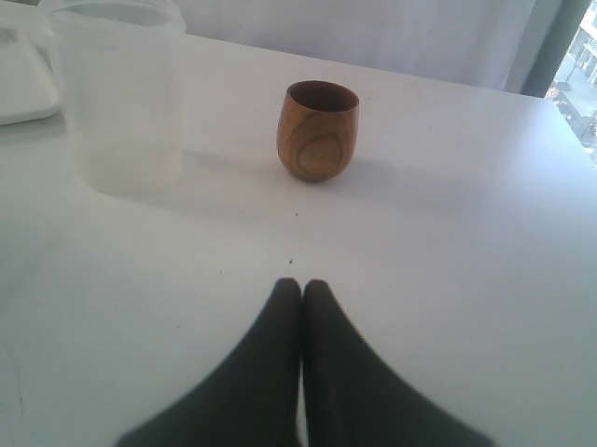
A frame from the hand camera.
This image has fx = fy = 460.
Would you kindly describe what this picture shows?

A dark gripper reaches over a white surface holding a round brown wooden cup and a translucent container, with part of a white object at the left edge.

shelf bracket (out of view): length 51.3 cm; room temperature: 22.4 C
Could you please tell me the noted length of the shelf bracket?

51.3 cm

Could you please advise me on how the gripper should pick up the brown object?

Close the jaws gently around its sides and keep it upright as you lift.

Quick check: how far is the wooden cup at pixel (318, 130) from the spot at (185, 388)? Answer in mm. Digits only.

225

